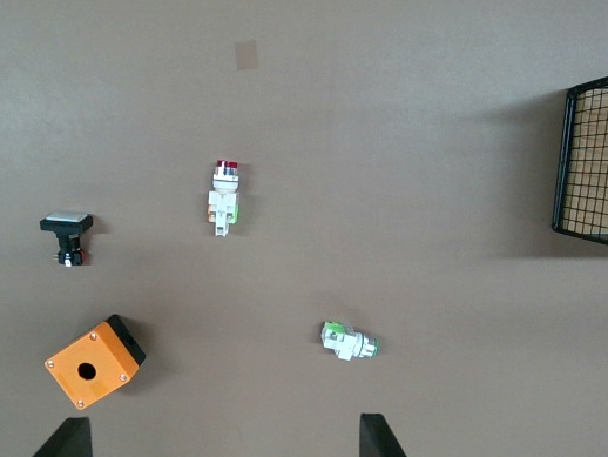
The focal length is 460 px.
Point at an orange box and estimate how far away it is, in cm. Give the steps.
Position in the image: (101, 361)
Edges: (80, 338), (114, 389)
Apparent size = sqrt((114 - 80)^2 + (389 - 338)^2) = 61 px
Physical size ≈ 7.0 cm
Distance = focal length * physical size / apparent size = 460 * 7.0 / 61 = 52.8 cm
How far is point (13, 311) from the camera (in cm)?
58.2
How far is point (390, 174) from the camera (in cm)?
51.8
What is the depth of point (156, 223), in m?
0.546
